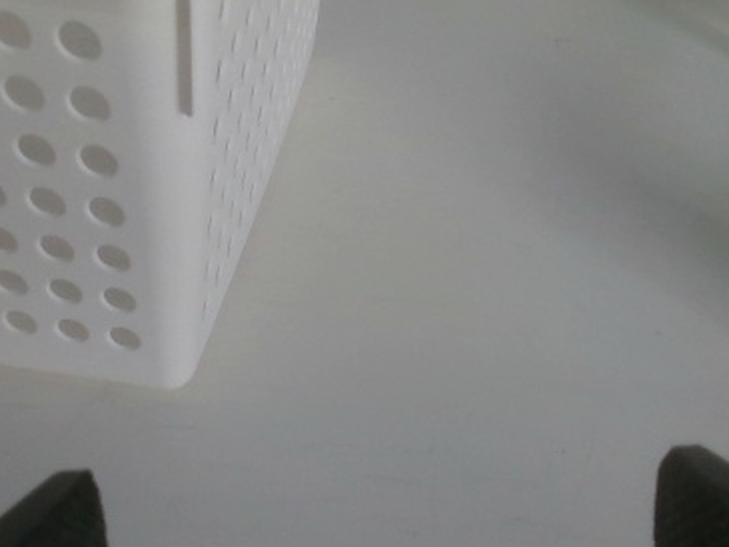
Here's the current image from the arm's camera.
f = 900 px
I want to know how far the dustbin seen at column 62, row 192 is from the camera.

22.8 centimeters

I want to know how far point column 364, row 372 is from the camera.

28.1 centimeters

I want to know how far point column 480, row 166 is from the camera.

38.1 centimeters

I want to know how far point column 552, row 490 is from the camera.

25.3 centimeters

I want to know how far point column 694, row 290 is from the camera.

32.9 centimeters

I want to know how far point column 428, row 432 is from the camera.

26.5 centimeters

